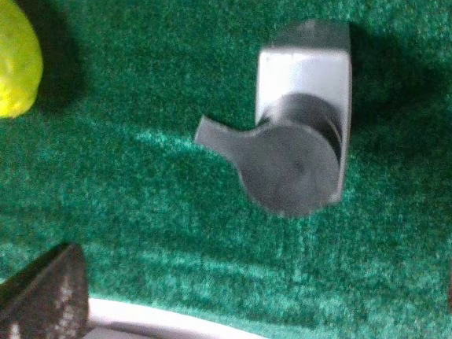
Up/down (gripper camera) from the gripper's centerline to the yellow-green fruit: Up.
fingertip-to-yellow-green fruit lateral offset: Left by 13 centimeters.
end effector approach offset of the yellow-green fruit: 17 centimeters.
